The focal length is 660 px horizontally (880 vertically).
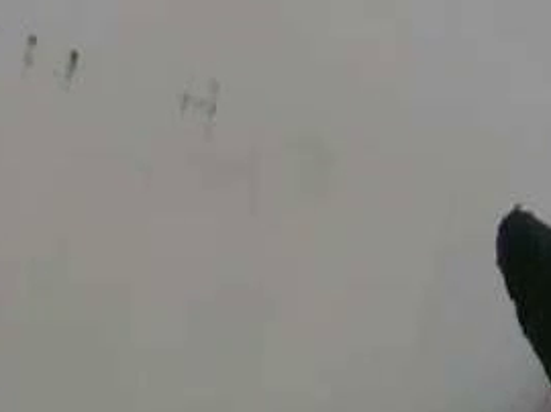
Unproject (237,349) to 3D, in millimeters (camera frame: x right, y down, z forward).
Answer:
(-28, 76, 469)

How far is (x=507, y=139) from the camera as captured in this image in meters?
0.522

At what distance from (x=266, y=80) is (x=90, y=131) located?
0.420 ft

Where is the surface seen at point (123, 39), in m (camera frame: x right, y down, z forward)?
(-0.107, -0.088, 0.458)

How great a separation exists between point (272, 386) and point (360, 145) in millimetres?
145

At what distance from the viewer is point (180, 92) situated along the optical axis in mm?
467

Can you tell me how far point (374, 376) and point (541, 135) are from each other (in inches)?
7.31

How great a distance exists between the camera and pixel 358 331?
0.490 m

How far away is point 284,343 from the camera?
0.477 metres

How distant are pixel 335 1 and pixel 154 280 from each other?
0.658ft

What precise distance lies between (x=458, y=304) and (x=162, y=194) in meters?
0.225

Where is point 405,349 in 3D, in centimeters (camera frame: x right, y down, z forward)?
(9.2, 7.9, 49.8)

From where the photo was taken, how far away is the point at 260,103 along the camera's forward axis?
1.574 ft

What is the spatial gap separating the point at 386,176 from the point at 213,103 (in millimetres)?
133

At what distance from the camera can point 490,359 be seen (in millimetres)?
512

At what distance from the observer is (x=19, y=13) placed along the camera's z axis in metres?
0.442

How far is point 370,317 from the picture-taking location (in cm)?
49.3

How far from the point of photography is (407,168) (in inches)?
19.83
